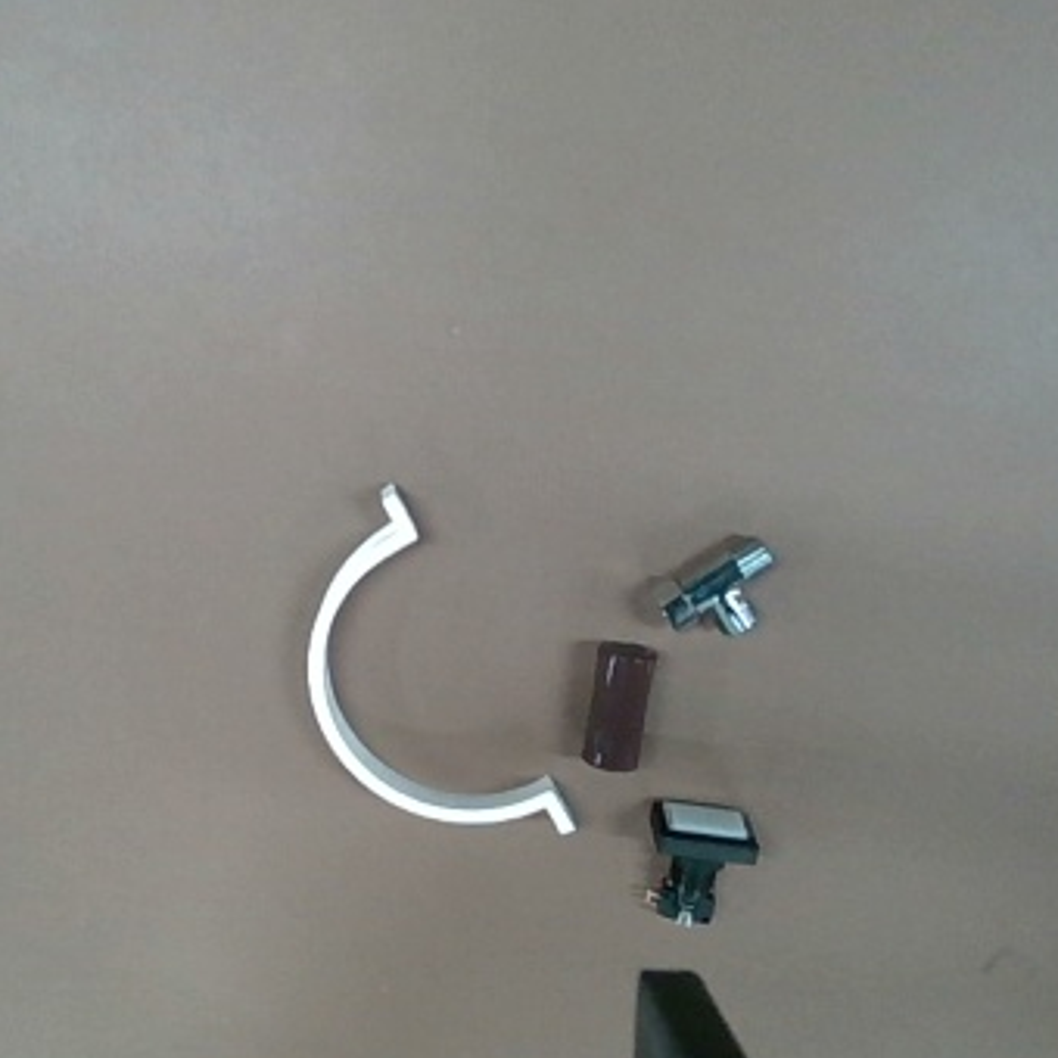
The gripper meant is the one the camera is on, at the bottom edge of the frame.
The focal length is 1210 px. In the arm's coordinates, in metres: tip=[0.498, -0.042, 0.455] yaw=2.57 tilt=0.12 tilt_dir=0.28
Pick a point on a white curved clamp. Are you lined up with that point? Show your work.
White curved clamp: pixel (396, 536)
Spot straight below the gripper: (402, 550)
Gap right in the picture: about -0.003 m
Gap up in the picture: about 0.008 m
Picture right, in the arm's axes = (cos(yaw), sin(yaw)) = (cos(2.57), sin(2.57)) = (-0.841, 0.541)
Picture up, in the arm's axes = (-sin(yaw), cos(yaw)) = (-0.541, -0.841)
Move = gap right * picture right + gap up * picture up = -0.003 * (-0.841, 0.541) + 0.008 * (-0.541, -0.841) = (-0.002, -0.008) m
Goal = tip + move = (0.498, -0.042) + (-0.002, -0.008) = (0.496, -0.050) m
Distance to move = sqrt((-0.002)^2 + (-0.008)^2) = 0.008 m
Lined up (within 0.02 m)? 0.008 < 0.02, so yes
